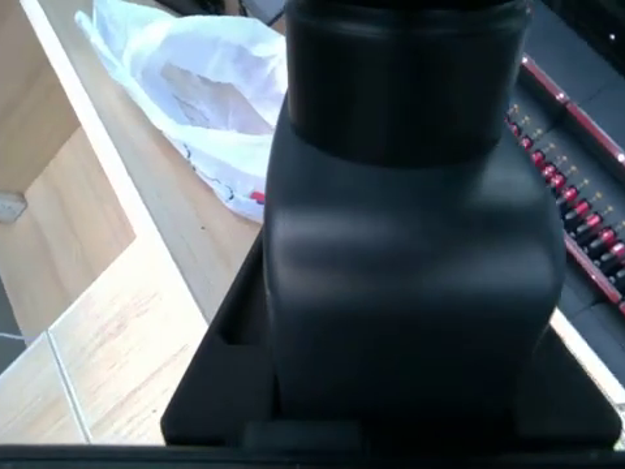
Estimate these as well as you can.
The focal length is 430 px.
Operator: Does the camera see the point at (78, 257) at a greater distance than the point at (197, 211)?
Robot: Yes
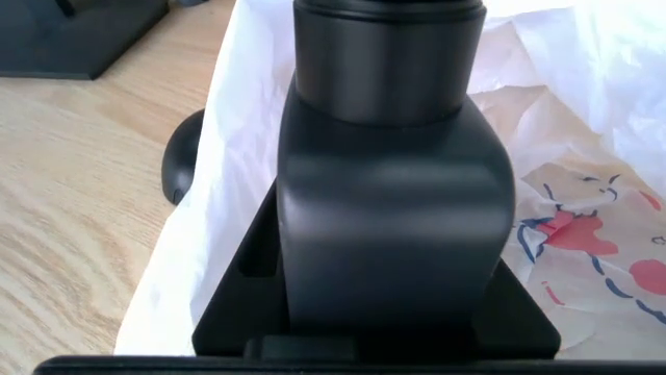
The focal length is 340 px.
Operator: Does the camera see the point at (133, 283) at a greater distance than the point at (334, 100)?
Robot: Yes
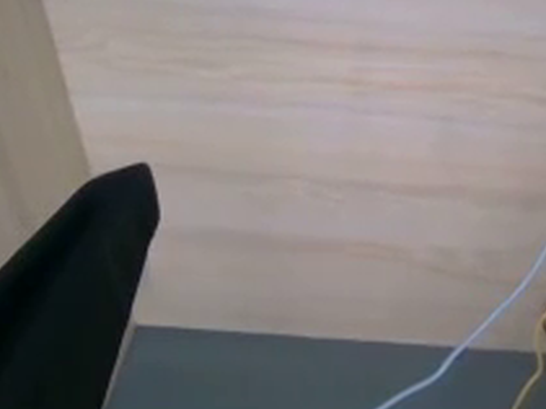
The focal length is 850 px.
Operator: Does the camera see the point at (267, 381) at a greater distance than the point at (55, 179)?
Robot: Yes
